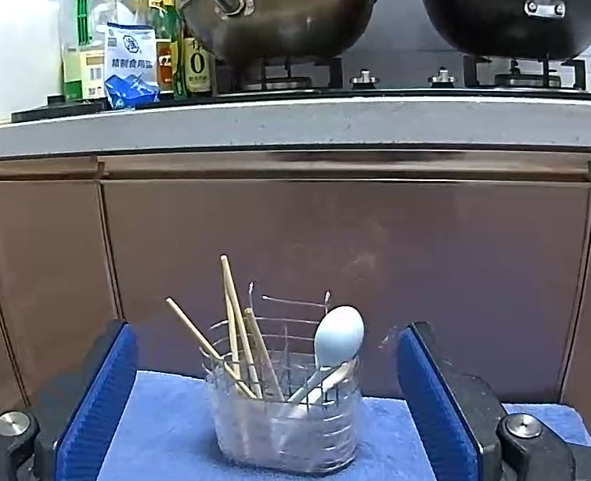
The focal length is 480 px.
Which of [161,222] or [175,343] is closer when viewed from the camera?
[161,222]

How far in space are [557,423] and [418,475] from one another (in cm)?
17.3

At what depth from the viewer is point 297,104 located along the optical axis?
457mm

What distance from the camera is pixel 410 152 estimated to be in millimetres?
452

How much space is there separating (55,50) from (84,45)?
0.072 metres

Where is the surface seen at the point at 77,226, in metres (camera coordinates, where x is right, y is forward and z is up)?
(-0.280, 0.576, 0.014)

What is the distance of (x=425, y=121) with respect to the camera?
43.4 centimetres

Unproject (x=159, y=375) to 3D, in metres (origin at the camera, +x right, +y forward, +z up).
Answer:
(-0.175, 0.597, -0.179)

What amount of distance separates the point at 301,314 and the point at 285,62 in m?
0.409

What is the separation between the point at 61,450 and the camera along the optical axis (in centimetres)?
7.0

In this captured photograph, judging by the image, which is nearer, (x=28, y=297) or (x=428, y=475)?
(x=428, y=475)

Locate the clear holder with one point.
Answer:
(286, 424)

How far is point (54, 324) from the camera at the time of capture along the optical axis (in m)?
0.643

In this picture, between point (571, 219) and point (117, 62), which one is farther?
point (117, 62)

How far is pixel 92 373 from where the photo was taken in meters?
0.091

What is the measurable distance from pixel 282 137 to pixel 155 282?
0.243 meters

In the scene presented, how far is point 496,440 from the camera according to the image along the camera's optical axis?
0.243ft

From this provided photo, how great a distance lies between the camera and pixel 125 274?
22.80 inches
